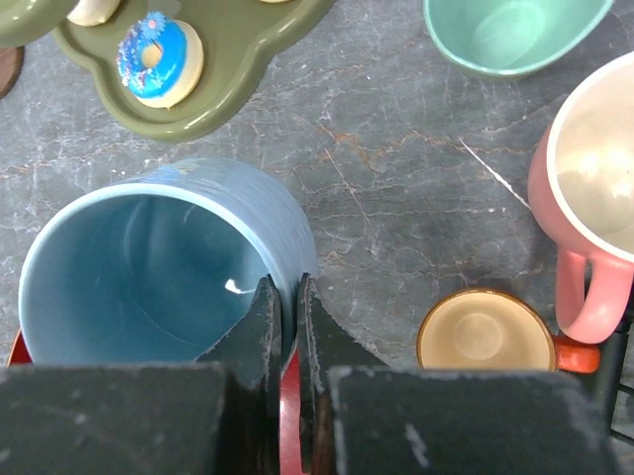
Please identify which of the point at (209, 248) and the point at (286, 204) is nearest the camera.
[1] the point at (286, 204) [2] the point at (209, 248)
[1]
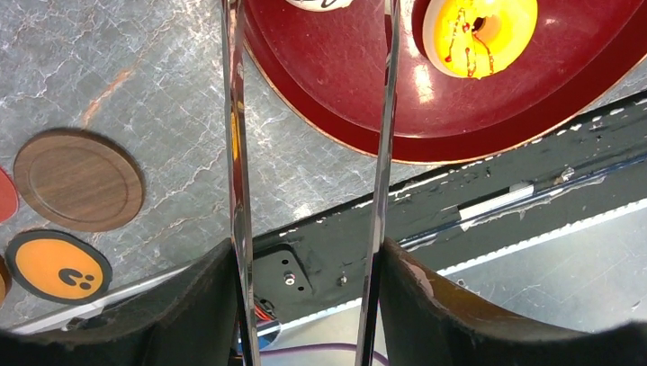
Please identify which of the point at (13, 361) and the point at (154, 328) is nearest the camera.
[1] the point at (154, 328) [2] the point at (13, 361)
[2]
